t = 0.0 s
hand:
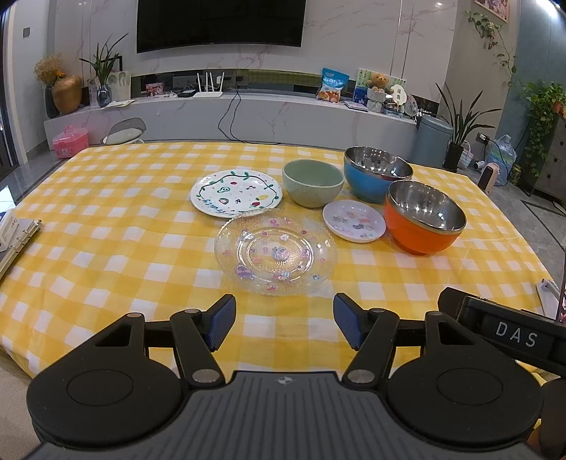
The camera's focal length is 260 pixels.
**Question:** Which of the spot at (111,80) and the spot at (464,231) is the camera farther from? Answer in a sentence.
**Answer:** Between the spot at (464,231) and the spot at (111,80), the one that lies farther from the camera is the spot at (111,80).

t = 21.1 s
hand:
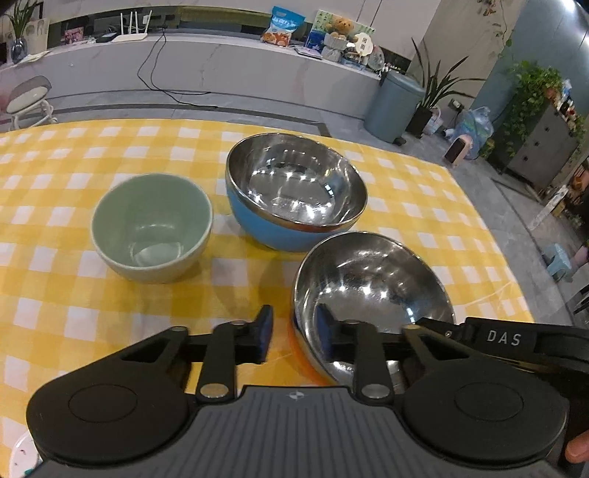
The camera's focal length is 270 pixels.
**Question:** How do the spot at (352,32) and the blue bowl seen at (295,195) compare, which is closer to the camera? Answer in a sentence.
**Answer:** Out of the spot at (352,32) and the blue bowl seen at (295,195), closest to the camera is the blue bowl seen at (295,195).

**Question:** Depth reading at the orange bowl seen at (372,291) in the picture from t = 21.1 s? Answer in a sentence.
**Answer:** Relative to the camera, the orange bowl seen at (372,291) in the picture from t = 21.1 s sits at a depth of 201 mm.

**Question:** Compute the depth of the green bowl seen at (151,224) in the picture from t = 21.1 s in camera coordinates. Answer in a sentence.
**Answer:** From where the picture was taken, the green bowl seen at (151,224) in the picture from t = 21.1 s is about 222 mm away.

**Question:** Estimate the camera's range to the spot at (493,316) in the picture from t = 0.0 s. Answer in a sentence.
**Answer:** The spot at (493,316) in the picture from t = 0.0 s is at a depth of 101 mm.

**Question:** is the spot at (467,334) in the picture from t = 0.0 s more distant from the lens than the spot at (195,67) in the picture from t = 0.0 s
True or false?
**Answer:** false

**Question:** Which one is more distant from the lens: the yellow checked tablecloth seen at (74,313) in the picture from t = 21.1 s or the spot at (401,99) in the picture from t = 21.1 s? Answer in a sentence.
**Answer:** Between the yellow checked tablecloth seen at (74,313) in the picture from t = 21.1 s and the spot at (401,99) in the picture from t = 21.1 s, the greater distance from the camera belongs to the spot at (401,99) in the picture from t = 21.1 s.

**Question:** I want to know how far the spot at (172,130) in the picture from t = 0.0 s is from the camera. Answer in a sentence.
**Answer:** The estimated depth of the spot at (172,130) in the picture from t = 0.0 s from the camera is 1657 mm.

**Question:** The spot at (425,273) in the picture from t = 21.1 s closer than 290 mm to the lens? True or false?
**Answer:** true

